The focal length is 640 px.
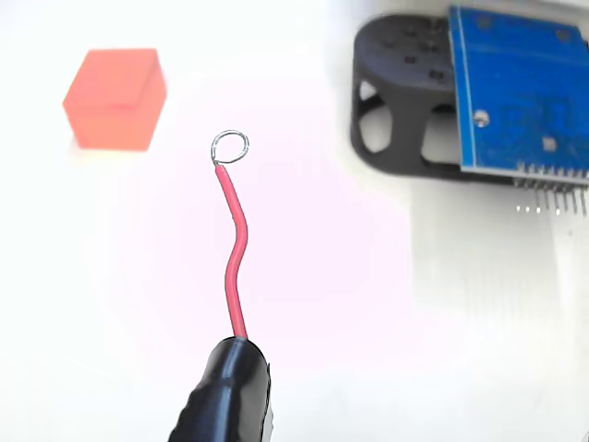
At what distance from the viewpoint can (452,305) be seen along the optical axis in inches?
11.36

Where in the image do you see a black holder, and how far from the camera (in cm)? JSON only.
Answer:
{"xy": [401, 102], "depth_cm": 29.6}

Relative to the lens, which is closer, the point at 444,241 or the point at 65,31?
the point at 444,241

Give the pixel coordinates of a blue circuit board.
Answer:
(525, 84)

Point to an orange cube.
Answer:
[115,98]

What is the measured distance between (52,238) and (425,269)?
0.20 metres

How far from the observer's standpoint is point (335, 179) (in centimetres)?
33.1

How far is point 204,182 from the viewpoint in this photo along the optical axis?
33.2 cm

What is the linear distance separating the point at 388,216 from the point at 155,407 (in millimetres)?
147

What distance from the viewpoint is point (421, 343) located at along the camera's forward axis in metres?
0.28

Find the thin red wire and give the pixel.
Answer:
(236, 267)

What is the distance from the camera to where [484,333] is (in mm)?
280

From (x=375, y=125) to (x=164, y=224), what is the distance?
0.418ft

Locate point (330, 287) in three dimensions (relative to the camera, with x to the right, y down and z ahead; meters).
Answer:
(0.009, 0.030, 0.296)

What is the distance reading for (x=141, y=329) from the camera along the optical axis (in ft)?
0.94

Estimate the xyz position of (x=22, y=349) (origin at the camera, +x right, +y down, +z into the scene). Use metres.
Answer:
(-0.144, 0.063, 0.279)

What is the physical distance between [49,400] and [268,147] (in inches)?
7.04

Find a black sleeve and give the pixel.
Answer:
(225,396)

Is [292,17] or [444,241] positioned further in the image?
[292,17]

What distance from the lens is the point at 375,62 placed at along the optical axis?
0.30 meters

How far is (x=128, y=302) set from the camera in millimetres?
294
